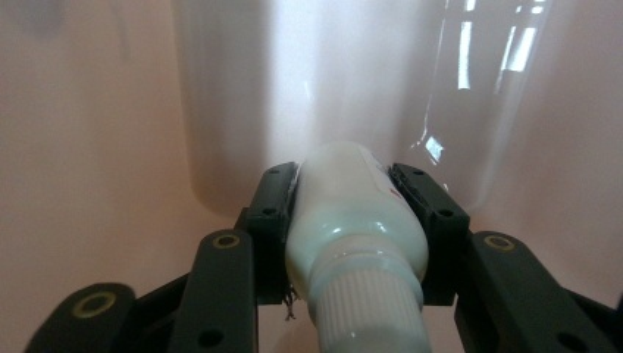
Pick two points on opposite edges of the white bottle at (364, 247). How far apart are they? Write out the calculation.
Real span ≈ 3.2 cm
Endpoints: (286, 250), (426, 246)
Span in the image = √((426 - 286)² + (250 - 246)²) = 140 px
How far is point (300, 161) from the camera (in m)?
0.14
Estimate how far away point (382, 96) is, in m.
0.13
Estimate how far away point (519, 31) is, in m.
0.12
